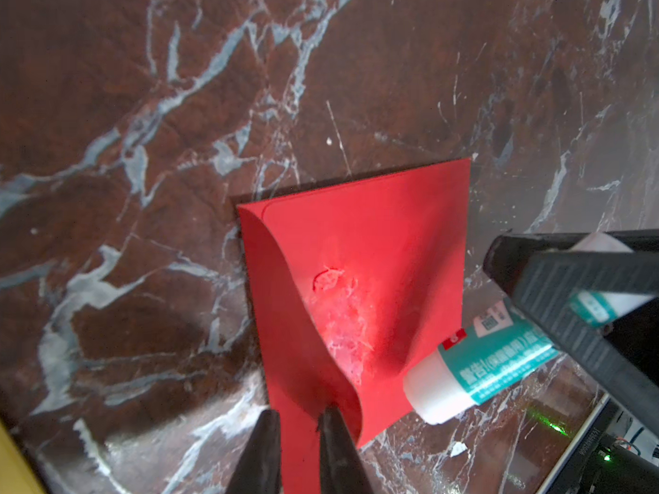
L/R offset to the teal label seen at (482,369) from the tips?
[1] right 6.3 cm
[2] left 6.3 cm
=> 1
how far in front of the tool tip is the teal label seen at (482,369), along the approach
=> 1.8 cm.
